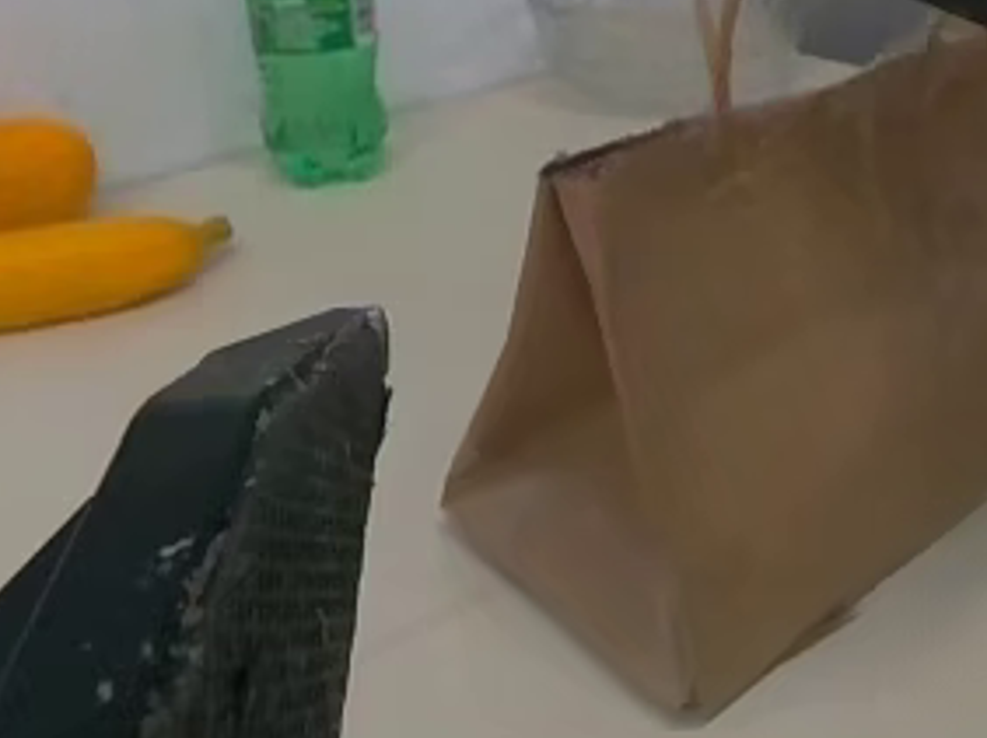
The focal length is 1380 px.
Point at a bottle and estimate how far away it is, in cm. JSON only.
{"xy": [313, 8], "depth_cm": 64.9}
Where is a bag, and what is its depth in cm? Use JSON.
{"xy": [810, 320], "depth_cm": 33.7}
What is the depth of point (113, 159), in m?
0.695
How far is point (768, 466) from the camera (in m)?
0.325
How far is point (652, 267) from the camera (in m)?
0.300
